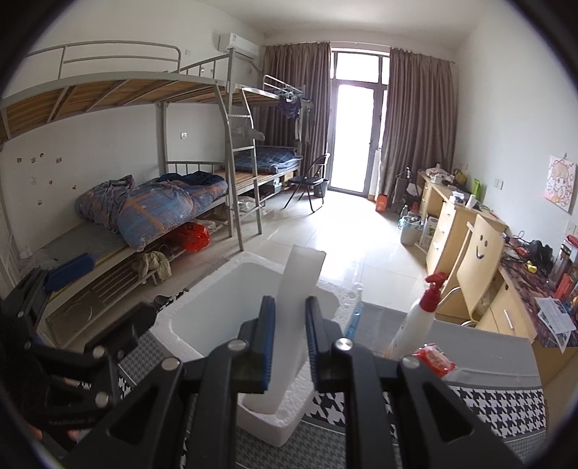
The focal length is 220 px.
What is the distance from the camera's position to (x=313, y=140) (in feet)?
10.840

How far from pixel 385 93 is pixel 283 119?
1794 millimetres

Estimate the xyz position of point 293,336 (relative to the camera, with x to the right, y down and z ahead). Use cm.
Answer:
(0.2, 5.1, 11.7)

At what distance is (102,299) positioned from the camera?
1.133m

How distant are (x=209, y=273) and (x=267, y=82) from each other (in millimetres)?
2116

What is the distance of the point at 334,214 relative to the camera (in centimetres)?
287.8

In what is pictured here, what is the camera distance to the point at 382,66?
2.464 m

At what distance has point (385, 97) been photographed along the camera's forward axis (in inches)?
106.49

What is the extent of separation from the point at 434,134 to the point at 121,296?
13.867ft

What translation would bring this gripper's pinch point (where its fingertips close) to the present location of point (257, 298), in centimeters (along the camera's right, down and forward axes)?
(-4.7, 3.8, 17.5)

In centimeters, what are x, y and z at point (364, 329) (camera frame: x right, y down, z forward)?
(14.6, 16.3, 39.1)

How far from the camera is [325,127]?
3156 millimetres

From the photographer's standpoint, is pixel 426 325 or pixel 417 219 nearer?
pixel 426 325

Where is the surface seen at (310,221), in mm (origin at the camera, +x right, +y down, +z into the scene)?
(246, -287, 2612)

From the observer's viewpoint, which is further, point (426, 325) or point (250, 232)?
point (250, 232)

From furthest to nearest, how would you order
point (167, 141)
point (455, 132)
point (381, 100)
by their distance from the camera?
point (381, 100) > point (455, 132) > point (167, 141)

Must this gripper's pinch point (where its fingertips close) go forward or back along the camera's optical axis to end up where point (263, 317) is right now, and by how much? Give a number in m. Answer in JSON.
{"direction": "back", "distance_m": 0.030}

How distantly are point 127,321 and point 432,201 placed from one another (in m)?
2.630

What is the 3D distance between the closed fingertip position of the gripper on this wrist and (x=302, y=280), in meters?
0.018

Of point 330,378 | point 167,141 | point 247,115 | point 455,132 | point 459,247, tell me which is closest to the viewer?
point 330,378

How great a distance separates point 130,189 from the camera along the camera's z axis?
58.09 inches

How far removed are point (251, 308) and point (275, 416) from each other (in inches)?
7.65

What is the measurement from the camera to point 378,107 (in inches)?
112.32

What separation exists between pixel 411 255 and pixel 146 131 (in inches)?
122.65

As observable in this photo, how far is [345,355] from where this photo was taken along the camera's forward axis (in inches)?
2.73

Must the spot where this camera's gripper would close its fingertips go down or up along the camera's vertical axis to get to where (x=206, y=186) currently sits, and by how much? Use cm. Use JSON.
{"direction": "up", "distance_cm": 52.3}

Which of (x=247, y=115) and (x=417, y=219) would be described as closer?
(x=247, y=115)
